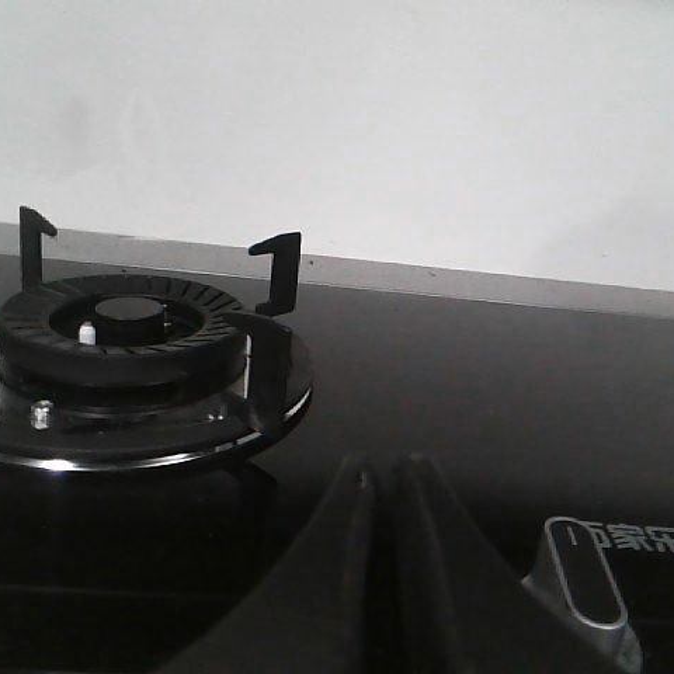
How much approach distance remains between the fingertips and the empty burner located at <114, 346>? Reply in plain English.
Only counting the approach direction, the empty burner located at <114, 346> is forward of the fingertip plane by 191 millimeters.
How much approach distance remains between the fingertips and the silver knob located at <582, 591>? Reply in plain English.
Only counting the approach direction, the silver knob located at <582, 591> is forward of the fingertip plane by 45 millimeters.
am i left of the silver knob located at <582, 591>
Yep.
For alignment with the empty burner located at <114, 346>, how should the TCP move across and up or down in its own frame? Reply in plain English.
Aligning the claw with the empty burner located at <114, 346> in the gripper's own frame takes 121 millimeters to the left and 53 millimeters down.
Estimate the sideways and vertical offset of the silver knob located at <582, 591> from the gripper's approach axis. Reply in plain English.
The in-plane displacement from the gripper axis to the silver knob located at <582, 591> amounts to 51 millimeters to the right and 59 millimeters down.
